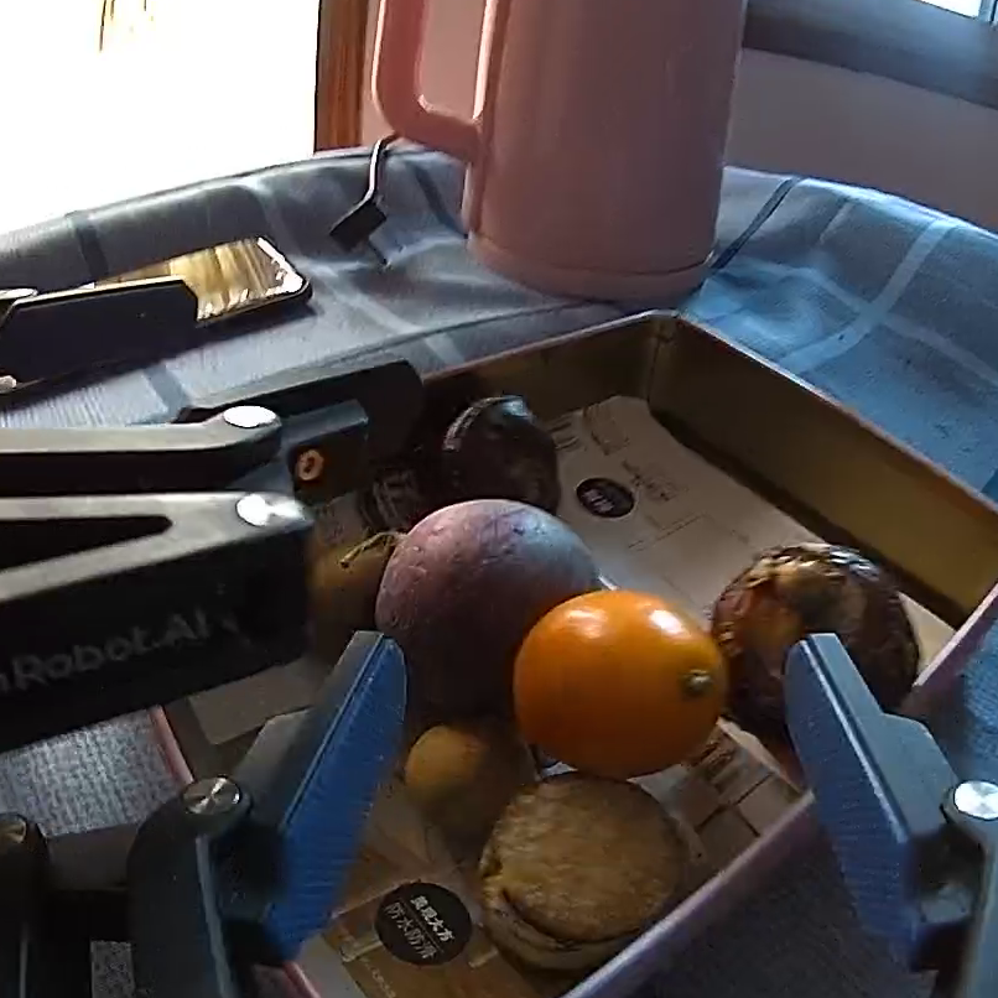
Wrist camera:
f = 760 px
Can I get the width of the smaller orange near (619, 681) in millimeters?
36

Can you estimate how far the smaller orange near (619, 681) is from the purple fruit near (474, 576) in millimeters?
40

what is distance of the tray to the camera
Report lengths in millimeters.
265

